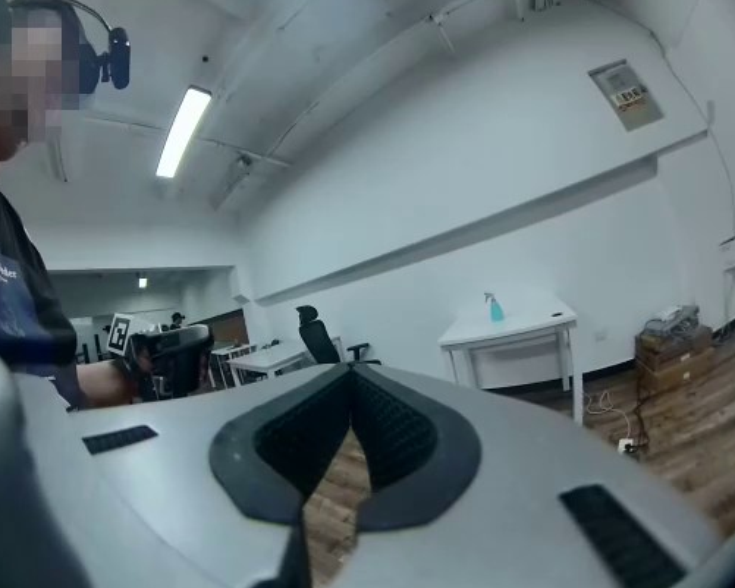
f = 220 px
pixel (x=418, y=118) camera distance ... 1.54 m
pixel (x=483, y=185) distance from lens ... 1.41 m
pixel (x=503, y=390) camera range ... 1.70 m
pixel (x=307, y=277) ↔ pixel (x=207, y=87) distance ... 2.32 m
true distance pixel (x=148, y=232) to pixel (x=483, y=185) ... 3.94 m
distant one of pixel (x=148, y=232), pixel (x=207, y=87) ... pixel (x=148, y=232)
pixel (x=307, y=277) depth from viewpoint ... 2.52 m
